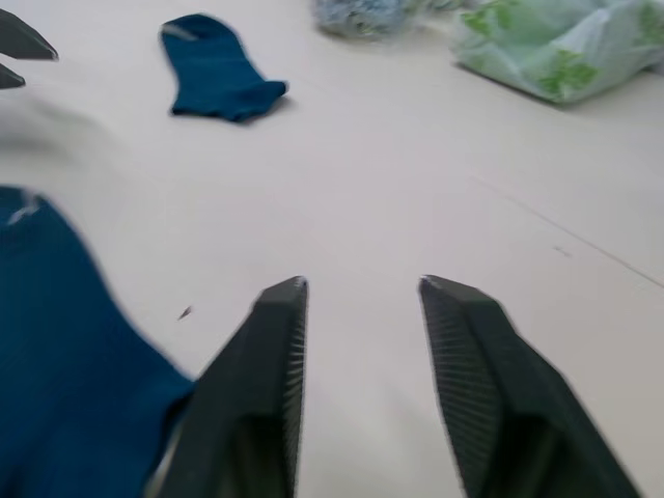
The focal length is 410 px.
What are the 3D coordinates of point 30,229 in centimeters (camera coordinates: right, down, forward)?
(-15.7, -0.9, 20.9)

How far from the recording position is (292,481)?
0.067m

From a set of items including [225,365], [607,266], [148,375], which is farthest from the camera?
[607,266]

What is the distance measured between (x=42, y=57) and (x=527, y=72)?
0.421 meters

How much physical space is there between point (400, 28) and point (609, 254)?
0.378 m

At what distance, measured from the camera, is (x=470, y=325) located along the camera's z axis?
0.230 feet

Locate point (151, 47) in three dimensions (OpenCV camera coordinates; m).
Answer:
(-0.186, -0.208, 0.416)

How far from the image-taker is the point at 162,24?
18.12 inches

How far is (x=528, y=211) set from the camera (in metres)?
0.281

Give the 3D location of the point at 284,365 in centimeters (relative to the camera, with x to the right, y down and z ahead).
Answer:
(-0.7, 1.8, 6.3)

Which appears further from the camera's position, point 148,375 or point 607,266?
point 607,266

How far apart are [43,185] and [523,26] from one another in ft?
1.488

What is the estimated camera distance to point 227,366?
0.064 meters

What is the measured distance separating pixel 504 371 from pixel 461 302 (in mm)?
17

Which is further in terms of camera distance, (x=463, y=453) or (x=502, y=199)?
(x=502, y=199)

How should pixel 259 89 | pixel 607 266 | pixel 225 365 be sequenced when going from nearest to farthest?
pixel 225 365 → pixel 607 266 → pixel 259 89

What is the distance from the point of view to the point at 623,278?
0.793 ft

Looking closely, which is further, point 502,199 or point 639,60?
point 639,60

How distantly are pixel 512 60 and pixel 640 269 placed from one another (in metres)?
0.274

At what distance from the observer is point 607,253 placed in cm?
25.6

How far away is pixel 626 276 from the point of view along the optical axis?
0.243m

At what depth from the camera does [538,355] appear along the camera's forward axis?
66 mm

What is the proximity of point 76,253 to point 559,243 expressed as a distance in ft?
0.930
